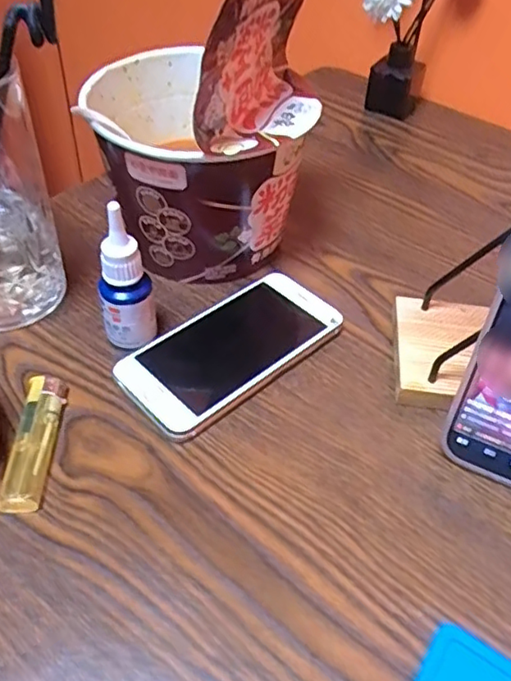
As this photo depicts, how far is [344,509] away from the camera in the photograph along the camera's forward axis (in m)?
0.310

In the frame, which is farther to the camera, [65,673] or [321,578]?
[321,578]

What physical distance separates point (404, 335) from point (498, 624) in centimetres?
16.6

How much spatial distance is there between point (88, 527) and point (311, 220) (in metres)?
0.273

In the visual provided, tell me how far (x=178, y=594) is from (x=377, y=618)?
8.9cm

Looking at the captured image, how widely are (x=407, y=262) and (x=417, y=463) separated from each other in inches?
6.93

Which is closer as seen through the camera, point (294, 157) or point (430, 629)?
point (430, 629)

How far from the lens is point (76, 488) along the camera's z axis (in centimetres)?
31.4

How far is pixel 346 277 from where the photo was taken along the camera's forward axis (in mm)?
436

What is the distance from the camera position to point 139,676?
0.257m

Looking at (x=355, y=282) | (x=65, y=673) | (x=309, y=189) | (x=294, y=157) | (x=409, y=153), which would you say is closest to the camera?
(x=65, y=673)

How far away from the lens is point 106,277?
1.131 feet

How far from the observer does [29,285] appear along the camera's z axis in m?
0.380

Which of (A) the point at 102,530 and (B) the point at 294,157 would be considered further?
(B) the point at 294,157

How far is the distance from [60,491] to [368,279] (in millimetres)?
246

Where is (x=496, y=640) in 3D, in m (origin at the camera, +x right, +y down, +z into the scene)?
(0.104, 0.129, 0.269)

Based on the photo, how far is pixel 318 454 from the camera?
1.081 feet

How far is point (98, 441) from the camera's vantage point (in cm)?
33.2

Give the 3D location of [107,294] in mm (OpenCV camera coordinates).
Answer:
(-83, -26, 351)

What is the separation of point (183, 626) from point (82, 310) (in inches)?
8.20

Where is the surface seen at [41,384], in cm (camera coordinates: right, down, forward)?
(-11.8, 2.4, 34.5)

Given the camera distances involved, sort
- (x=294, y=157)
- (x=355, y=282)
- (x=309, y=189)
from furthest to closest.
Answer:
(x=309, y=189), (x=355, y=282), (x=294, y=157)

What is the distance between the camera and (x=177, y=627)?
10.76 inches
